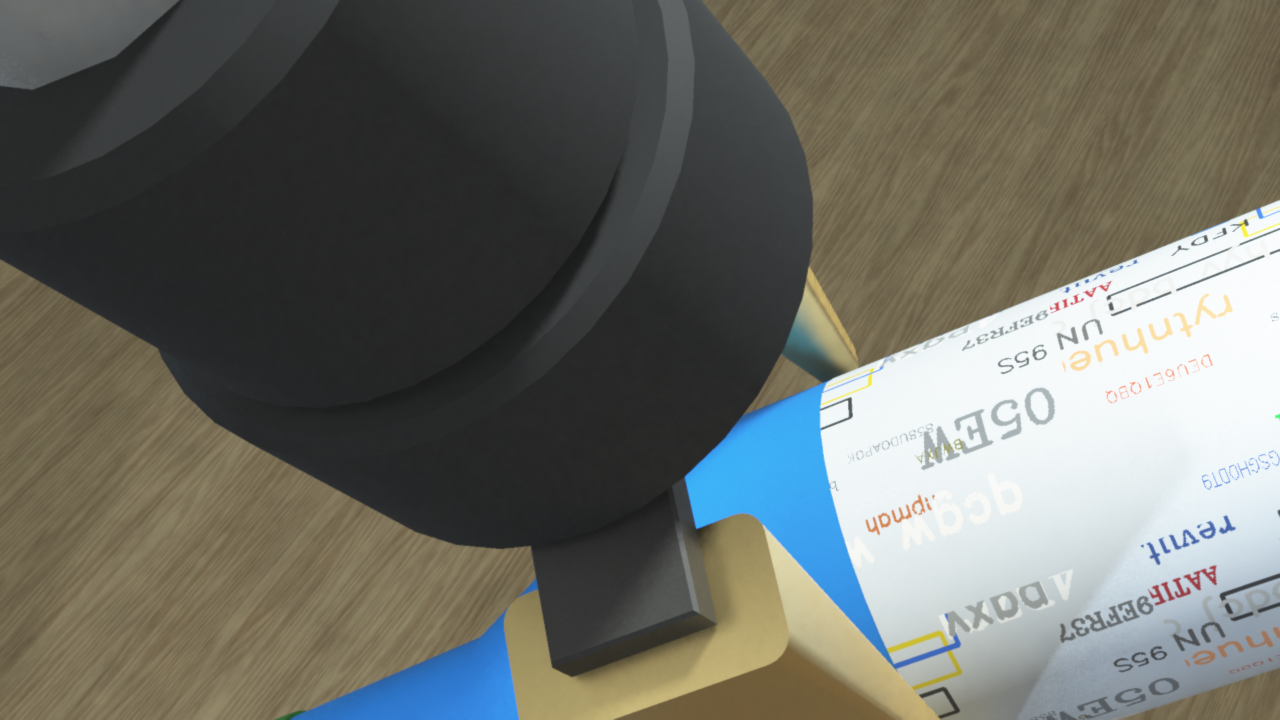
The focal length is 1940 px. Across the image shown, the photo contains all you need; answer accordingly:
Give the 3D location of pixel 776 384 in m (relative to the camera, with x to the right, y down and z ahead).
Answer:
(0.138, 0.025, 1.955)

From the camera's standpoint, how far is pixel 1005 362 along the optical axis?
13.07 inches

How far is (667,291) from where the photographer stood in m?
0.21

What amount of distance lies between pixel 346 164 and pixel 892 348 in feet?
6.02

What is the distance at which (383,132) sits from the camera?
17.2 cm

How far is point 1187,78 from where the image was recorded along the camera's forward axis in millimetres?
2264

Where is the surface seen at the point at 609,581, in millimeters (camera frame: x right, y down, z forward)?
(-4, 26, 230)

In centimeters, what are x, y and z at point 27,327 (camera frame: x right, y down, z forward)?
(-64.8, -3.4, 205.4)

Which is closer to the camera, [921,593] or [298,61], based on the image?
[298,61]

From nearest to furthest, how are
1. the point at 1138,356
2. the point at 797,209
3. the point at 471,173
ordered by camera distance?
the point at 471,173 < the point at 797,209 < the point at 1138,356

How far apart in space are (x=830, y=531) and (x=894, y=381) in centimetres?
3.1

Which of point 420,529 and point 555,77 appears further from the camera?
point 420,529

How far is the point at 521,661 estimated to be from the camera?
0.783ft

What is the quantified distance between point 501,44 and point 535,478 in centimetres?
5.6

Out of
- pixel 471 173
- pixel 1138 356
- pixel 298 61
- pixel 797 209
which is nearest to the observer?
pixel 298 61

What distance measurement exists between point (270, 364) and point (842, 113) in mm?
2088

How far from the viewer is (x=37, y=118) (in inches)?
6.65

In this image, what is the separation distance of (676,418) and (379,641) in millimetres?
1575

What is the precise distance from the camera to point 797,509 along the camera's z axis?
33.6 cm

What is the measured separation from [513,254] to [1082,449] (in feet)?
0.50

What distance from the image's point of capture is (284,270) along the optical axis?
0.586 ft

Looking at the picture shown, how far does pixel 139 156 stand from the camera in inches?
6.41

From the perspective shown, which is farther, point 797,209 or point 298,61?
point 797,209
